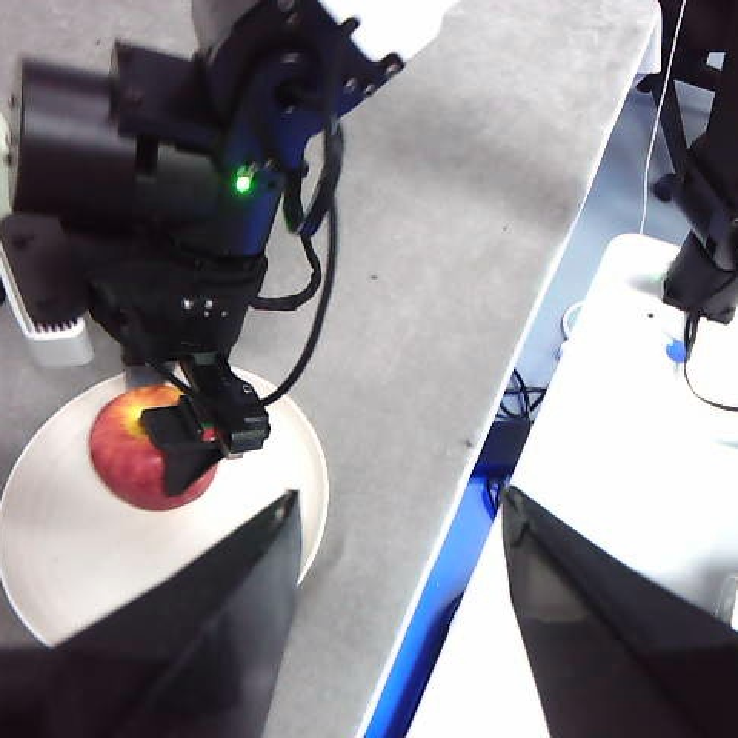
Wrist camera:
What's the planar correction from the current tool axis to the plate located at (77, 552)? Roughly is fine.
0.20 meters left, then 0.19 meters down.
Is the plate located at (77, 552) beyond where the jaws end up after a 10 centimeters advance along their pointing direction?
Yes.
